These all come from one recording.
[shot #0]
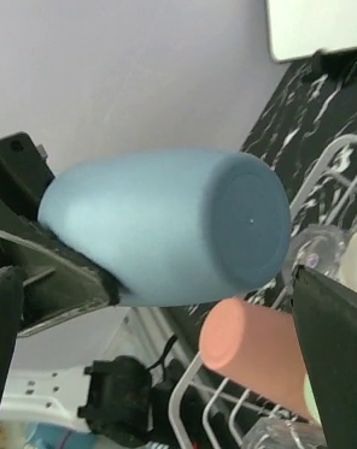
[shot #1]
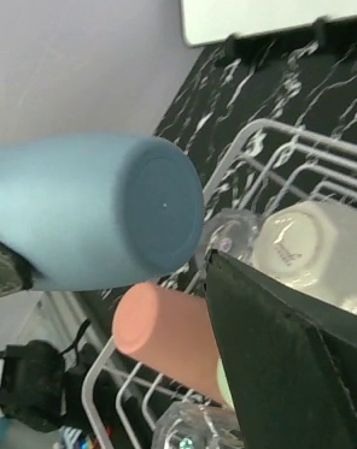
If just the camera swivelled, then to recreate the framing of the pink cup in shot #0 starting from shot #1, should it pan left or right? left
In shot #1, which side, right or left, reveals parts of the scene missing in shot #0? right
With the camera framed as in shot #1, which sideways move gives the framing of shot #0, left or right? left
